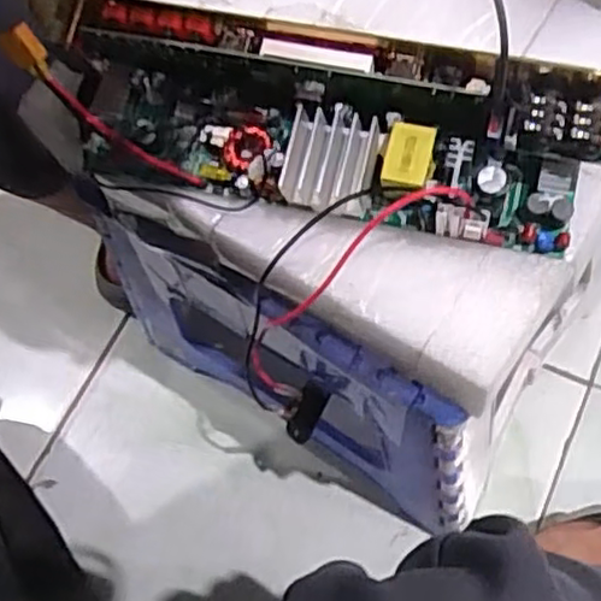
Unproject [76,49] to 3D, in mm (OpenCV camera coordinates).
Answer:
(-106, -122, 397)

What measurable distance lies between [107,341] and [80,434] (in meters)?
0.087

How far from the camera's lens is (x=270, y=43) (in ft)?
1.169

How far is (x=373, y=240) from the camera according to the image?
375 millimetres

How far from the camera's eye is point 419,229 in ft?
1.214

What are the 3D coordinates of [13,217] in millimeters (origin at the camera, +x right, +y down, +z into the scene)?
(-272, -81, 803)

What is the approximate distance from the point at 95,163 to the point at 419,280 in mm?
175

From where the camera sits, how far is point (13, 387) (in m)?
0.719

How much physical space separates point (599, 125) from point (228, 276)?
0.209 metres

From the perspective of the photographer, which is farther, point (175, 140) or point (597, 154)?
point (175, 140)

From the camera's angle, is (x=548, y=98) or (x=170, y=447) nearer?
(x=548, y=98)

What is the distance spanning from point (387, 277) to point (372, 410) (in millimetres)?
131

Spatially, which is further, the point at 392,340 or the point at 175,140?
the point at 175,140

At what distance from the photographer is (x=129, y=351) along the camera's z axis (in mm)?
723

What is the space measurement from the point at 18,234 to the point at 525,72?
59.6 centimetres

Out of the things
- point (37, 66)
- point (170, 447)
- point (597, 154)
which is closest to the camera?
point (597, 154)

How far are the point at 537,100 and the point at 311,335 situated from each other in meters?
0.173

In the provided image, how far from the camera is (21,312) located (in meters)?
0.750

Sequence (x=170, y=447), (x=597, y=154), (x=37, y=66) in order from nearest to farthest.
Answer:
(x=597, y=154) → (x=37, y=66) → (x=170, y=447)

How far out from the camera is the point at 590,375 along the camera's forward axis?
2.133 ft

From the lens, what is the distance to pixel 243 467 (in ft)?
2.195

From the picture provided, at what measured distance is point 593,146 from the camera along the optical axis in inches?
12.84

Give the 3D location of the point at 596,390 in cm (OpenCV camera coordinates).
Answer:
(25.4, 7.7, 64.3)
